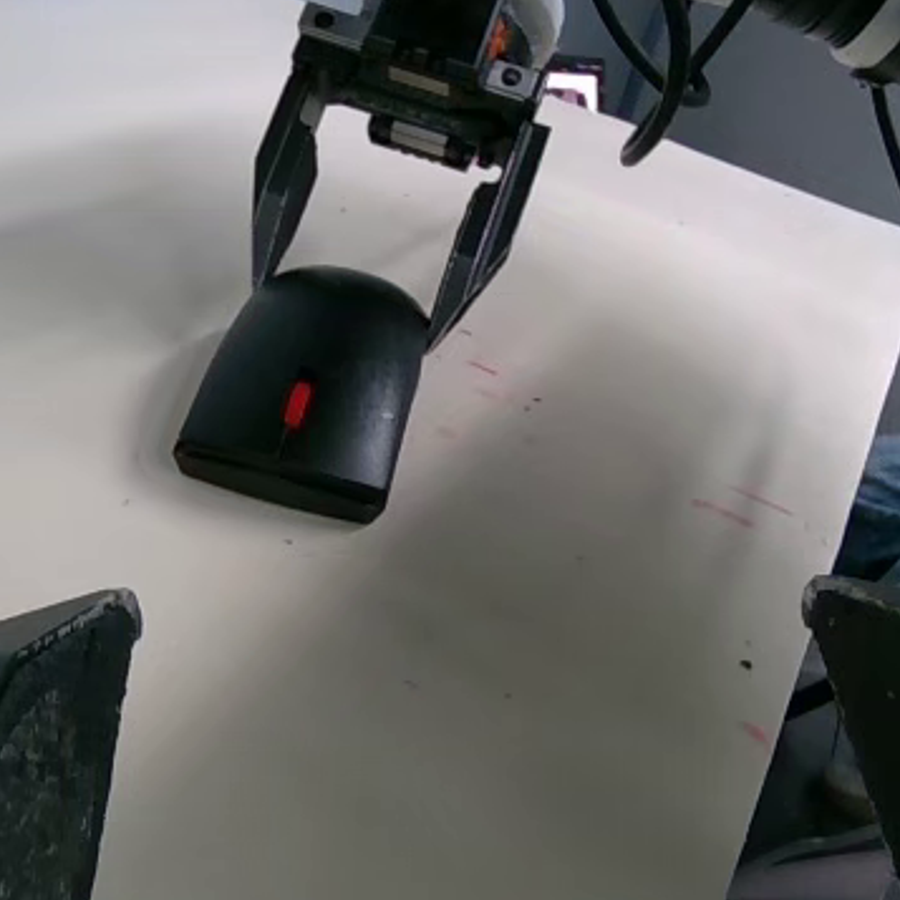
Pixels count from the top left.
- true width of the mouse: 2.3 in
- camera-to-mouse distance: 10.8 in
